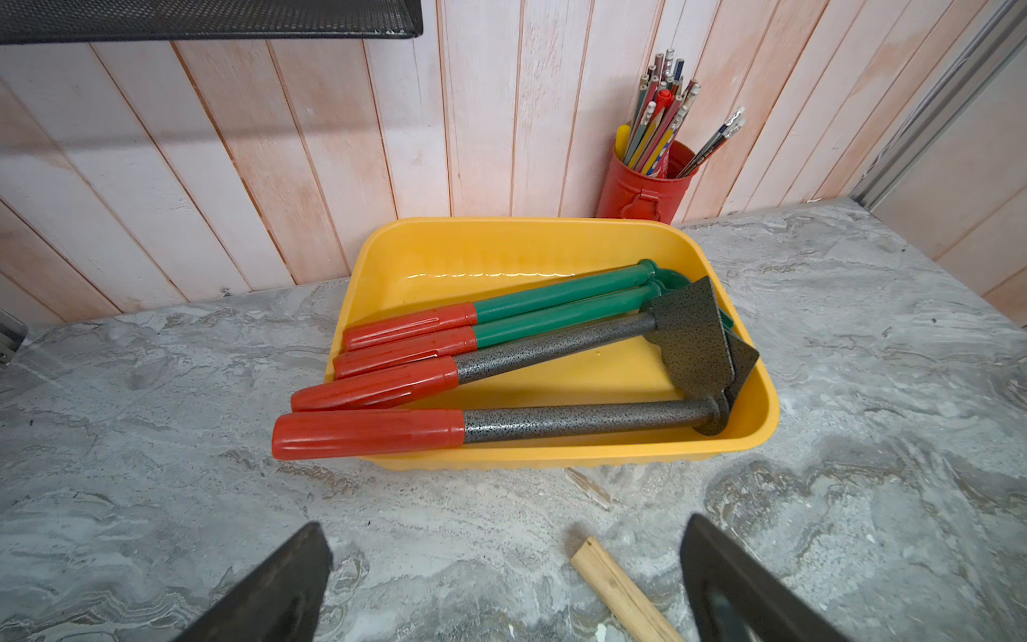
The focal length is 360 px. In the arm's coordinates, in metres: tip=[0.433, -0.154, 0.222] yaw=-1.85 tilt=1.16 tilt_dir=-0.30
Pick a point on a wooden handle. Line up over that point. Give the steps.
Wooden handle: pixel (643, 620)
Where the gripper would land: (493, 602)
Offset right in the picture ≈ 0.099 m
Offset up in the picture ≈ -0.011 m
Picture right, in the arm's axes = (cos(yaw), sin(yaw)) = (cos(-1.85), sin(-1.85)) = (-0.276, -0.961)
Picture up, in the arm's axes = (-sin(yaw), cos(yaw)) = (0.961, -0.276)
Move = offset right × picture right + offset up × picture up = 0.099 × (-0.276, -0.961) + (-0.011) × (0.961, -0.276) = (-0.038, -0.092) m
New position = tip + move = (0.433, -0.154) + (-0.038, -0.092) = (0.395, -0.246) m
Distance to move = √((-0.038)² + (-0.092)²) = 0.100 m
Already lined up (within 0.02 m)? 0.100 ≥ 0.02, so no
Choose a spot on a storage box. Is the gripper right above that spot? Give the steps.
Storage box: pixel (429, 261)
Where the gripper would land: (493, 602)
Offset right in the picture ≈ -0.076 m
Offset up in the picture ≈ 0.284 m
Picture right, in the arm's axes = (cos(yaw), sin(yaw)) = (cos(-1.85), sin(-1.85)) = (-0.276, -0.961)
Picture up, in the arm's axes = (-sin(yaw), cos(yaw)) = (0.961, -0.276)
Move = offset right × picture right + offset up × picture up = -0.076 × (-0.276, -0.961) + 0.284 × (0.961, -0.276) = (0.294, -0.005) m
New position = tip + move = (0.433, -0.154) + (0.294, -0.005) = (0.727, -0.159) m
Distance to move = √(0.294² + (-0.005)²) = 0.294 m
Lined up (within 0.02 m)? 0.294 ≥ 0.02, so no
